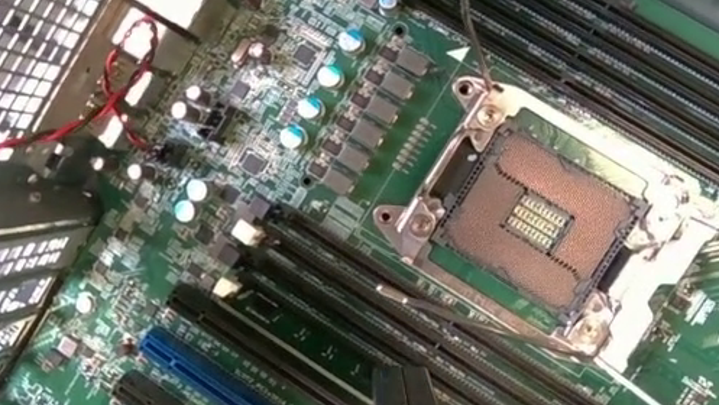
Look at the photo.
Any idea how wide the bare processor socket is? about 59 millimeters
